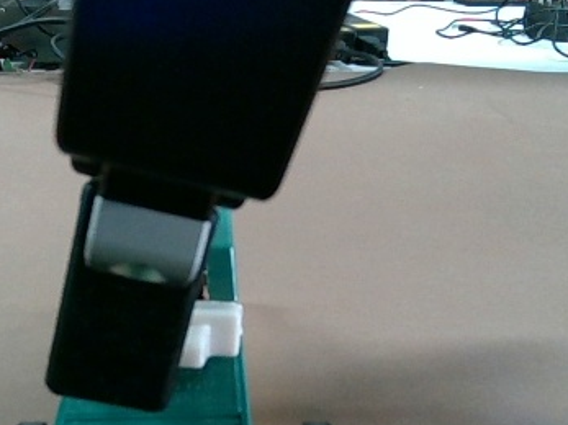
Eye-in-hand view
- which farther the spot at pixel (x=318, y=358) vs the spot at pixel (x=387, y=270): spot at pixel (x=387, y=270)
- distance between the spot at pixel (x=432, y=368) and the spot at pixel (x=459, y=358) (cm): 1.1
- range to the spot at pixel (x=136, y=386) (cm): 11.5
- shallower of the spot at pixel (x=432, y=368) and the spot at pixel (x=244, y=280): spot at pixel (x=432, y=368)
- the spot at pixel (x=506, y=340) range from camera (cm): 22.2
- the spot at pixel (x=387, y=270) / the spot at pixel (x=318, y=358) distance (cm): 7.0
